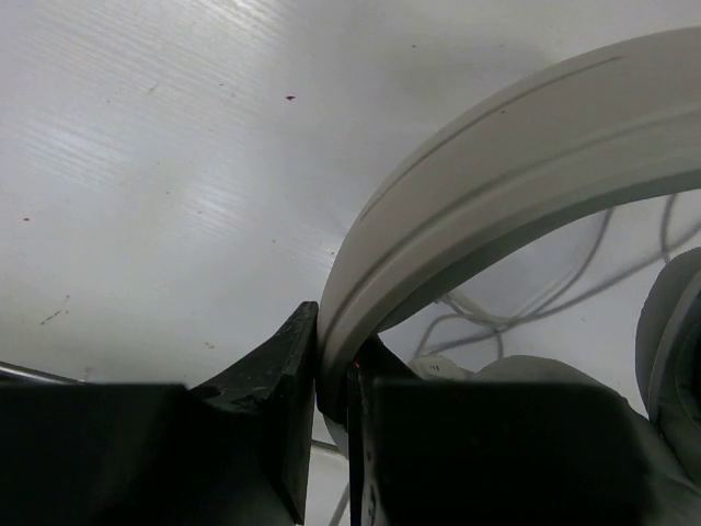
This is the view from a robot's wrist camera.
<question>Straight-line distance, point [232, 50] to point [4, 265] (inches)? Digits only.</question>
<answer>9.4</answer>
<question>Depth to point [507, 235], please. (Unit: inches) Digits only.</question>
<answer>2.9</answer>
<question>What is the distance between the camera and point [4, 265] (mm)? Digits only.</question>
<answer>323</answer>
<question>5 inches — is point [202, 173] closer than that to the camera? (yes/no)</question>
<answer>no</answer>
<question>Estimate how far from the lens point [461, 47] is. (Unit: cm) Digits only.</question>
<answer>28.2</answer>
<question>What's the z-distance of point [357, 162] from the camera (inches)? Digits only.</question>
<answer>12.3</answer>
